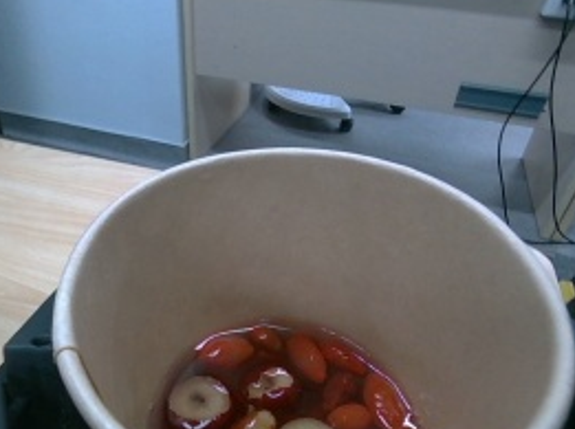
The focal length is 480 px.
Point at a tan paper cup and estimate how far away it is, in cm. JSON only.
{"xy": [322, 238], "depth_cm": 12.0}
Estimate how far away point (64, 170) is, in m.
0.452
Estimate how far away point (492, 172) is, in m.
1.682
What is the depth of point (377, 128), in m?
1.944
